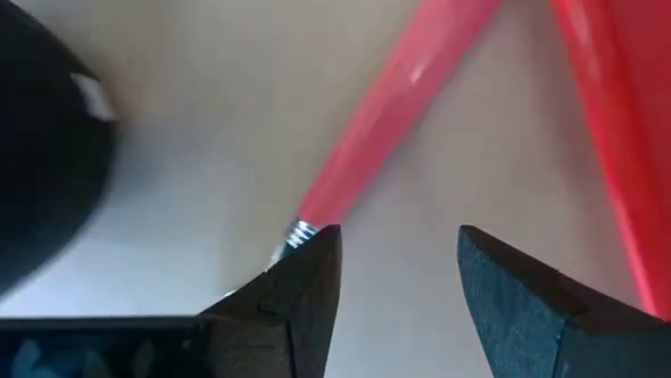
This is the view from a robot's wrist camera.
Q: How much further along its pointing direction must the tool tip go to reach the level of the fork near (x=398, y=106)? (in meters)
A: ~0.032 m
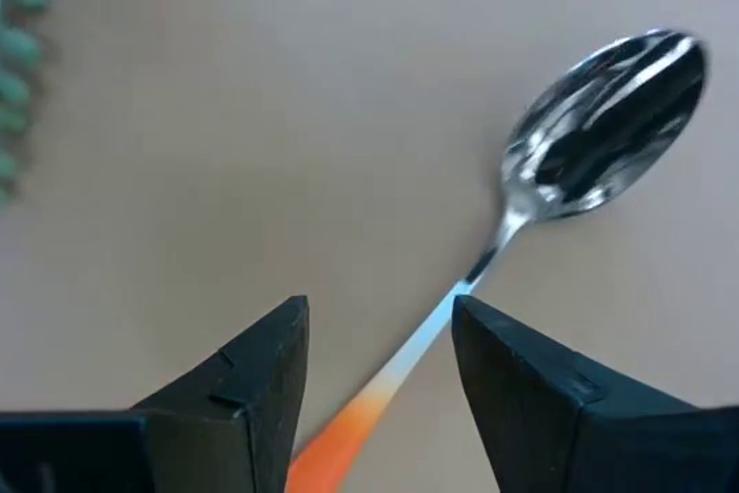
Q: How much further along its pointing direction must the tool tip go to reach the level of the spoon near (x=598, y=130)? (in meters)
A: ~0.029 m
